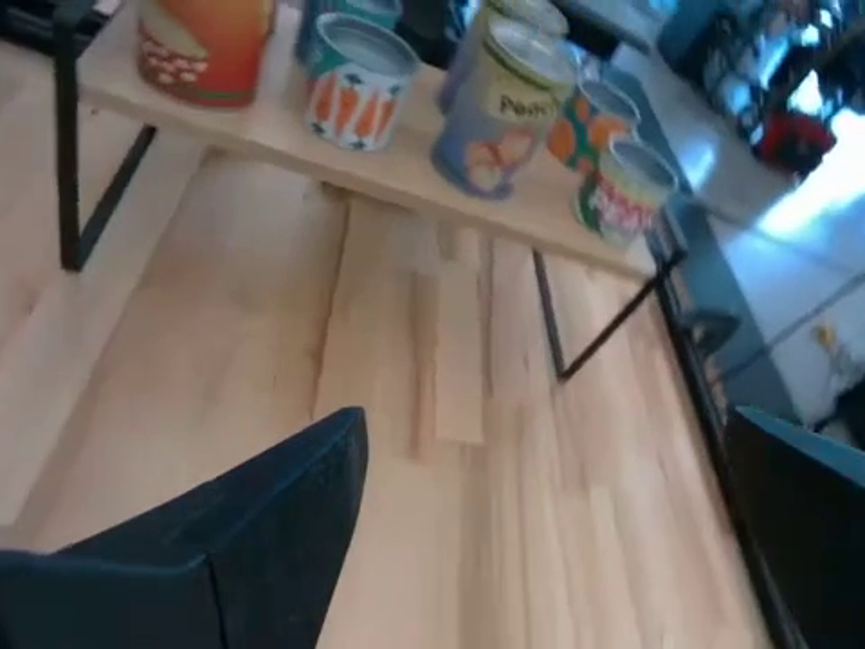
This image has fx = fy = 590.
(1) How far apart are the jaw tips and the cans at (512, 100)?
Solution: Around 30.3 cm to the cans at (512, 100).
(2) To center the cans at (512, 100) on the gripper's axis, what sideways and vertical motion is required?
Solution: Go 0.4 cm to the left and 6.1 cm up.
